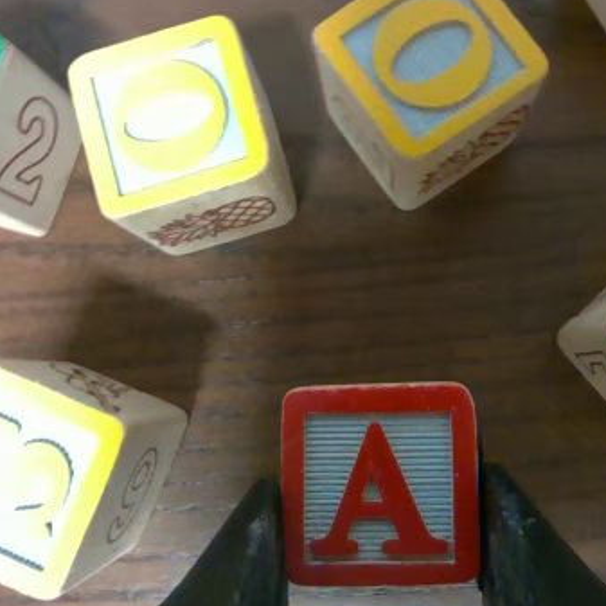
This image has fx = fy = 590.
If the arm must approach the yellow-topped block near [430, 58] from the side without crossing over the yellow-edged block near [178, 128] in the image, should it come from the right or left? Right
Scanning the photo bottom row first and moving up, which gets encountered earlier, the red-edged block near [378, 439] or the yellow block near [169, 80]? The red-edged block
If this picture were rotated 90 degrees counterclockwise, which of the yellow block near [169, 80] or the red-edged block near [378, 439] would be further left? The yellow block
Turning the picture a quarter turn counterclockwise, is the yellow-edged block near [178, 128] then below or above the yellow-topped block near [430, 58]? Below
